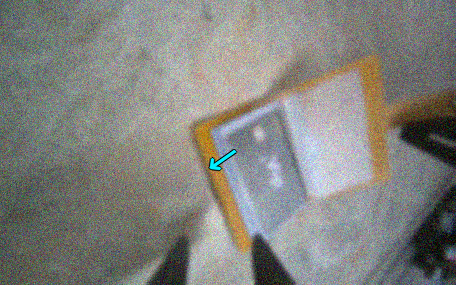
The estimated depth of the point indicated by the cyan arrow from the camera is 12.0 centimetres.
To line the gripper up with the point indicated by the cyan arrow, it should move 0.5 centimetres to the left and 2.3 centimetres up.
